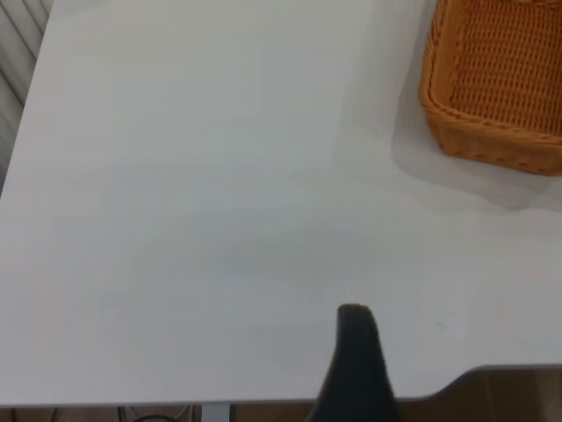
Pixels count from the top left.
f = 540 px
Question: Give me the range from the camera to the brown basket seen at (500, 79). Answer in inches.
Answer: 22.7 in

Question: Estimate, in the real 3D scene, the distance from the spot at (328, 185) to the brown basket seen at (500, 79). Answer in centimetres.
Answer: 22.0 cm

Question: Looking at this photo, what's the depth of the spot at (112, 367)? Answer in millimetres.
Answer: 467 mm

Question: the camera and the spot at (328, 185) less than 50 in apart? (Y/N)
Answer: Y

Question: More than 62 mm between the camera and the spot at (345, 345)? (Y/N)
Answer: Y

